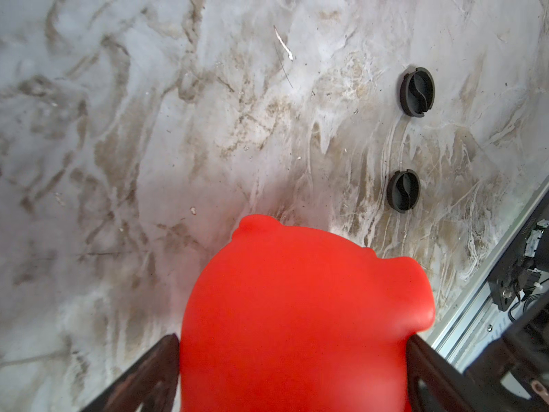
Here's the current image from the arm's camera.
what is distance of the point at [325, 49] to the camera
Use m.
0.158 metres

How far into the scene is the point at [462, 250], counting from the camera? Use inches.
9.9 inches

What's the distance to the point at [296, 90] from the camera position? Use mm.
154 millimetres

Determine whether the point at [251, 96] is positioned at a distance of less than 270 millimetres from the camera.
Yes

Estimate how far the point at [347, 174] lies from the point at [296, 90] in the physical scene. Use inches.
2.7 inches

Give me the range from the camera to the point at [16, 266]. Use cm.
11.6 centimetres

